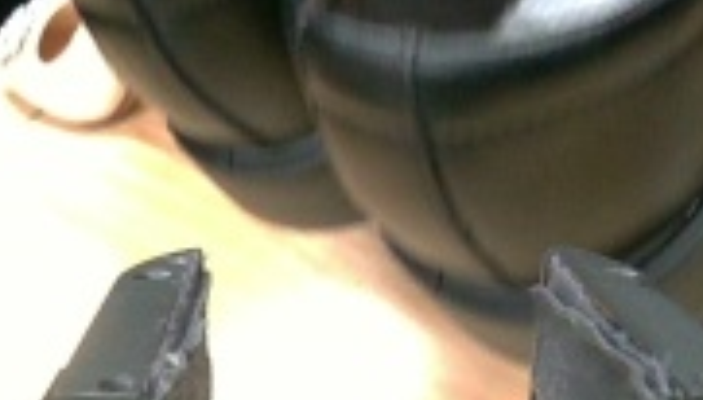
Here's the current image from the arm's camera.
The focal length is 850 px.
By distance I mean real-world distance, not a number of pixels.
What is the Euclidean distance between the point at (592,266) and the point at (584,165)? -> About 5.8 centimetres
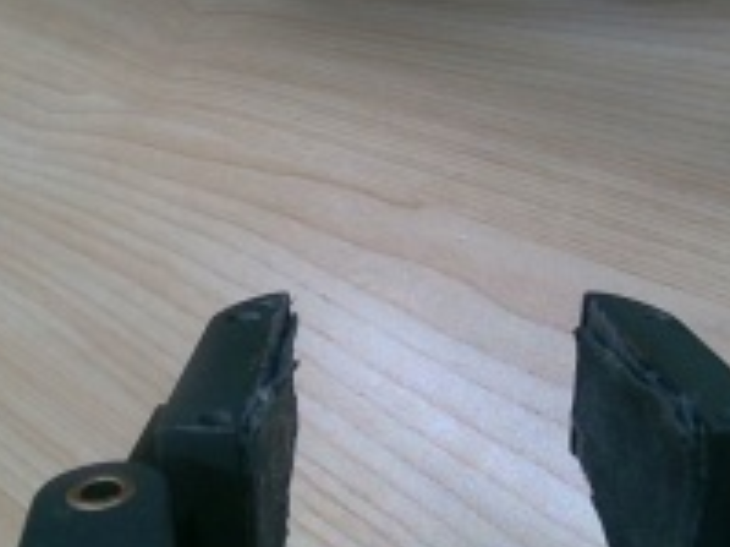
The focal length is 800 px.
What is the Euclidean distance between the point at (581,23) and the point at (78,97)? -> About 18.2 centimetres
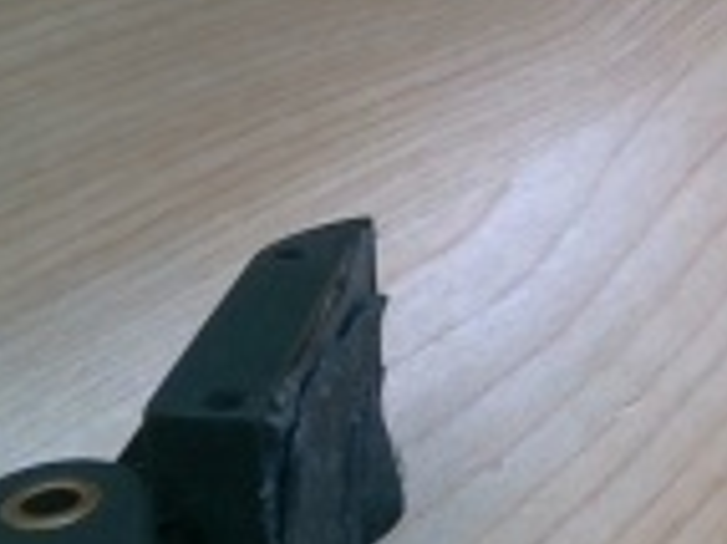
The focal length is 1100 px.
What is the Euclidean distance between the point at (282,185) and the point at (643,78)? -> About 6.0 centimetres
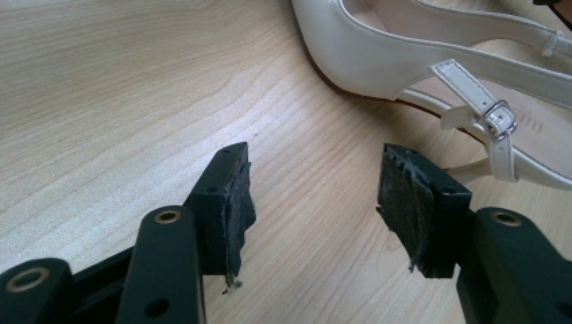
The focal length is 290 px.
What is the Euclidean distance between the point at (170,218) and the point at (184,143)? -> About 7.4 centimetres
